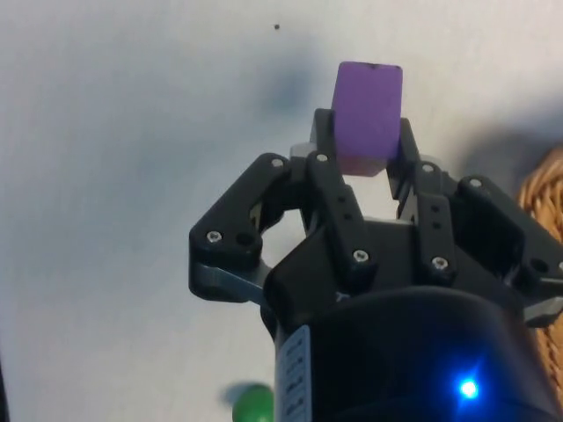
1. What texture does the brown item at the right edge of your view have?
Woven, like wicker
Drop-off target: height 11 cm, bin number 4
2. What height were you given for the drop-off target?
The drop-off target's height is 11 cm.
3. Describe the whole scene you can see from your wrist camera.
A black gripper with a glowing blue light is holding a purple block above a pale surface. Part of a brown woven basket shows at the right edge, and a green rounded object is partly visible near the bottom.
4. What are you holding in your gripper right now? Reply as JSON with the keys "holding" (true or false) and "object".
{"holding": true, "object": "purple block"}
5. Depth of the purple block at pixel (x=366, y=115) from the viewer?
I'd say 8.1 inches.
